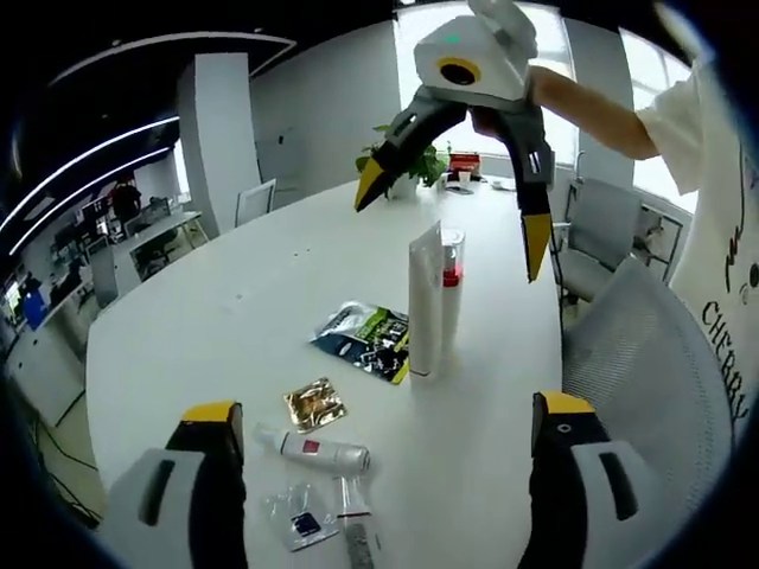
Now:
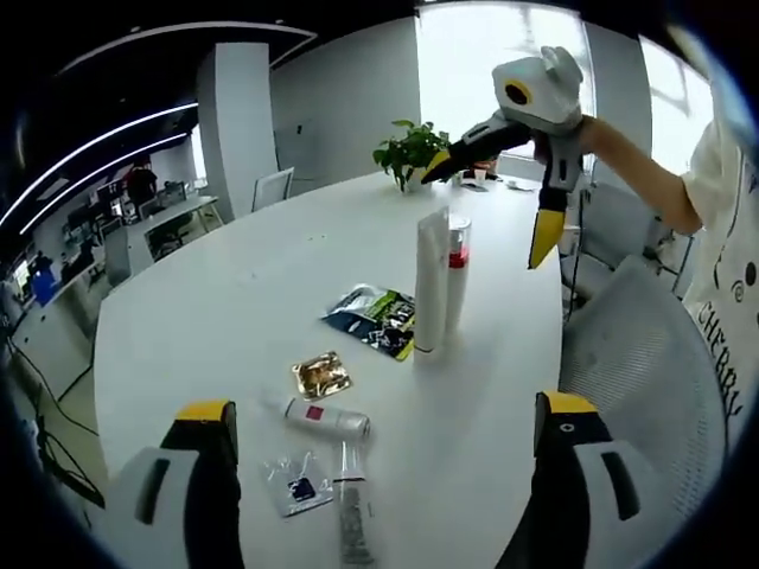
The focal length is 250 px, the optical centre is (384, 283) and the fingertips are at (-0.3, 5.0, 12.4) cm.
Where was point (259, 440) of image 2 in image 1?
[257, 475]
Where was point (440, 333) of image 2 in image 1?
[437, 356]
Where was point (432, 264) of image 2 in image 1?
[425, 288]
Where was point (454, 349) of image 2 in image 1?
[451, 370]
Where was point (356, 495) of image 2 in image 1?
[362, 530]
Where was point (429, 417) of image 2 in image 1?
[430, 444]
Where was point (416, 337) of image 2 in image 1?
[412, 360]
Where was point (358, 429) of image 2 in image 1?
[358, 462]
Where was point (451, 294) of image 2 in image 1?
[446, 314]
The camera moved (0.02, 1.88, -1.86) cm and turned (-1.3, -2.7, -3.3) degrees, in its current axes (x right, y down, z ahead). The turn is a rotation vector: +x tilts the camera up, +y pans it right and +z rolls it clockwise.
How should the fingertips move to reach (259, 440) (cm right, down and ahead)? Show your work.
In image 1: (257, 475)
Lens distortion: too large to triangulate
Depth ≈ 20.9 cm
Right of the camera ≈ -13.8 cm
Down from the camera ≈ 17.2 cm
Offset = (right, down, depth) − fingertips = (-13.8, 17.2, 20.9) − (-0.3, 5.0, 12.4) = (-13.5, 12.2, 8.5) cm
Between the fingers? no
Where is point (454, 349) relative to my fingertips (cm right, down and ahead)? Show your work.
In image 1: (451, 370)
Lens distortion: too large to triangulate
Depth ≈ 31.5 cm
Right of the camera ≈ 9.3 cm
Down from the camera ≈ 8.7 cm
Offset = (right, down, depth) − fingertips = (9.3, 8.7, 31.5) − (-0.3, 5.0, 12.4) = (9.6, 3.7, 19.1) cm
Between the fingers? no
